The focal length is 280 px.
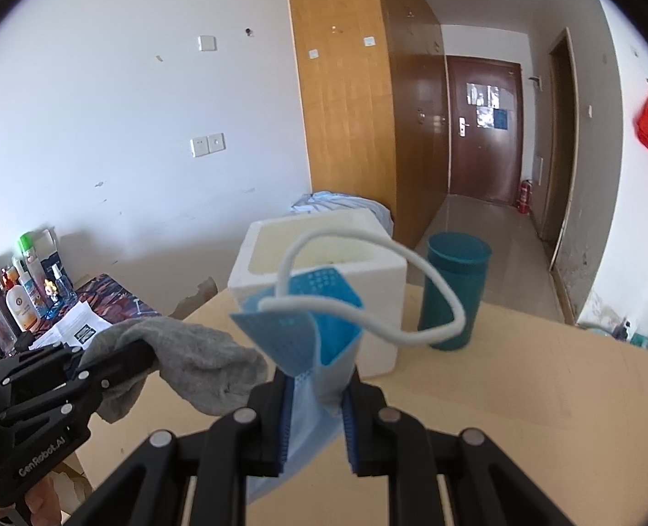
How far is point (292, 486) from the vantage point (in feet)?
0.695

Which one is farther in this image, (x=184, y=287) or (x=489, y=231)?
(x=489, y=231)

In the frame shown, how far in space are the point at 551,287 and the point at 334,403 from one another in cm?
229.3

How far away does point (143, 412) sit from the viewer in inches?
11.34

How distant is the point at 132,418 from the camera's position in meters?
0.276

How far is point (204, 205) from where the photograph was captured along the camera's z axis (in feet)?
3.848

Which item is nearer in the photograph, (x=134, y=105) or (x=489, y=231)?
(x=134, y=105)

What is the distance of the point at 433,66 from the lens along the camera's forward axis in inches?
83.92

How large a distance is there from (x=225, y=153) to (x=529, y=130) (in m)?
3.652

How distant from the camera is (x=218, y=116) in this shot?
1.112 m

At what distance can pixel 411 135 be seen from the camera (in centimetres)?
169.7

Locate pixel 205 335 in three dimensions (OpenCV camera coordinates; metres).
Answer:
(-0.072, 0.043, 0.155)

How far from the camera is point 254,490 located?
0.103 metres

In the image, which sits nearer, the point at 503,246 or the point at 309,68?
the point at 309,68

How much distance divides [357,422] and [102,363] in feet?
0.443

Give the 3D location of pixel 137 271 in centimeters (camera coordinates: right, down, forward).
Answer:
(-73.6, 1.6, 93.4)

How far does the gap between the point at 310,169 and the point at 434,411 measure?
1.730m
